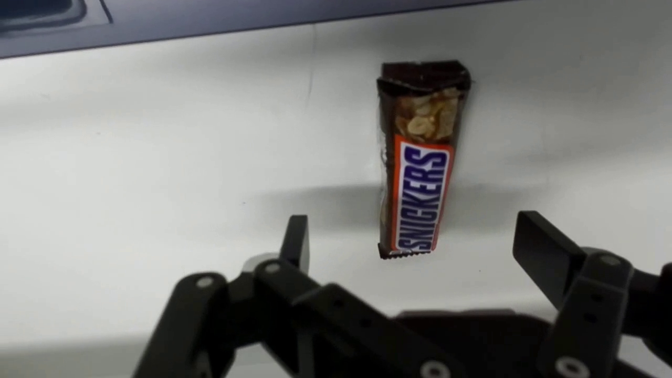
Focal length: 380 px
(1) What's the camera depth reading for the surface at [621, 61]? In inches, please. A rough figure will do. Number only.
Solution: 6
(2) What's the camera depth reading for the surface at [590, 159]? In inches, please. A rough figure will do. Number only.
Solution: 7
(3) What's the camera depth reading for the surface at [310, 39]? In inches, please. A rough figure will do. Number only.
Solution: 5
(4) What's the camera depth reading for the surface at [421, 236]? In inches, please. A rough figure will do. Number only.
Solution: 8
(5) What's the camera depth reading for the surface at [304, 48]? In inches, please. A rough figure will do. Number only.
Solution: 6
